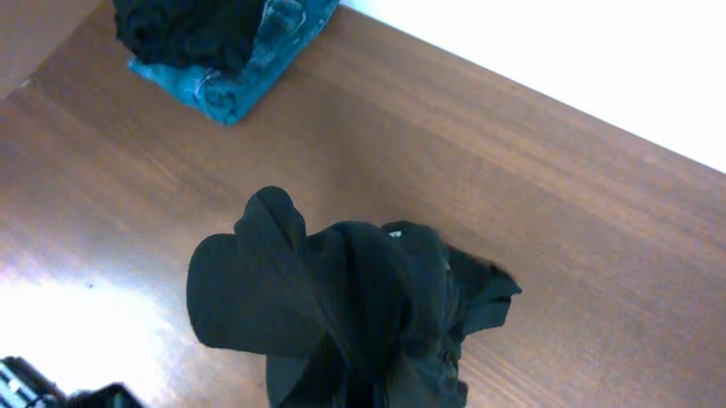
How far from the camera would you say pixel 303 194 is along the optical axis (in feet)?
1.809

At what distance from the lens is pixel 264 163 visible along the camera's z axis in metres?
0.573

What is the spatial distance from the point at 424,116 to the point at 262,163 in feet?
0.869

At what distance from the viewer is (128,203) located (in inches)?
22.38

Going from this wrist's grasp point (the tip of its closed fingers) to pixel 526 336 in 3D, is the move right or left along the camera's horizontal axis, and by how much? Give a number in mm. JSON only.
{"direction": "right", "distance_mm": 212}

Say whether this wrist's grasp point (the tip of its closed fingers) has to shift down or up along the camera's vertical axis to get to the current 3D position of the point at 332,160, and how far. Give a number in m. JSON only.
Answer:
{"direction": "up", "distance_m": 0.101}

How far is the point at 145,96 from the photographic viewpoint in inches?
24.97

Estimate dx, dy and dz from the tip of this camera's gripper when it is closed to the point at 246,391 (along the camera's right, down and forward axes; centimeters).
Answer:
(-14.4, 20.6, 37.2)

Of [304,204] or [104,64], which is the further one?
[104,64]

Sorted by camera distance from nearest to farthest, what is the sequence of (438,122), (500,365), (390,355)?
(390,355) < (500,365) < (438,122)

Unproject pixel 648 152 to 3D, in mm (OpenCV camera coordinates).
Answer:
(421, -74, 531)

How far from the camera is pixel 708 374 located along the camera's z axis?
43.5 cm

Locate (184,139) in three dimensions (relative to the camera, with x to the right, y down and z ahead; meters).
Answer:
(-0.287, -0.103, 0.599)

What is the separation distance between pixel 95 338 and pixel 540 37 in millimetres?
740

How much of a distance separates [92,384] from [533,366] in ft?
1.879

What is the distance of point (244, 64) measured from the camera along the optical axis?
0.560m

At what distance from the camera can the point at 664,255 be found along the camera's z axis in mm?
483

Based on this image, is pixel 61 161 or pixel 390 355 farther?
pixel 61 161

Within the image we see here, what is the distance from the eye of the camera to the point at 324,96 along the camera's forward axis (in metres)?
0.606

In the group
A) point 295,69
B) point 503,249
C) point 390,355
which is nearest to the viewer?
point 390,355

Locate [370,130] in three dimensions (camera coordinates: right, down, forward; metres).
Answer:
(0.017, -0.113, 0.578)

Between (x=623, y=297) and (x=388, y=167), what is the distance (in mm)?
355

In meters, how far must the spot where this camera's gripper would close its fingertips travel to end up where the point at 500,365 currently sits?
0.434

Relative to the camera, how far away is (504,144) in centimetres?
55.3

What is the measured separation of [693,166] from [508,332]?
0.363 metres

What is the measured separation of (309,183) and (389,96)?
0.633 ft
